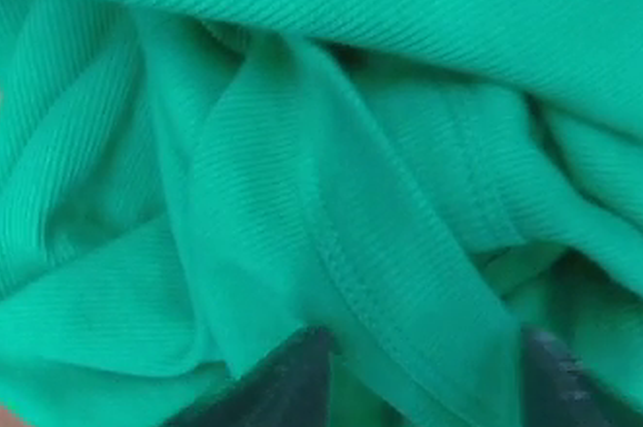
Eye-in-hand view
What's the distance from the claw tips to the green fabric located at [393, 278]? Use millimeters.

14

